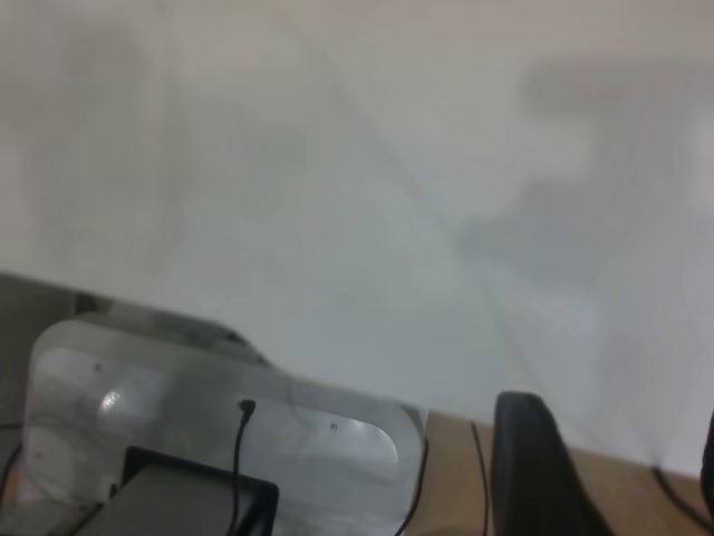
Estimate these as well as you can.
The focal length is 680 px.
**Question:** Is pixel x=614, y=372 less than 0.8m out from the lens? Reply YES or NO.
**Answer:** YES

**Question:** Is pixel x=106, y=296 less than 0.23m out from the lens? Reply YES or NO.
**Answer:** NO

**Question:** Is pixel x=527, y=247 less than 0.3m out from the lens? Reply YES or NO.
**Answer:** NO

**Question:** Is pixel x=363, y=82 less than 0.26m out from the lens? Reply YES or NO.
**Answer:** NO

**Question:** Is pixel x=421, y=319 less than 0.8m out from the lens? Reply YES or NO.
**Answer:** YES

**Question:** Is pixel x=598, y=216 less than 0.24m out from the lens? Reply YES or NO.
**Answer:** NO

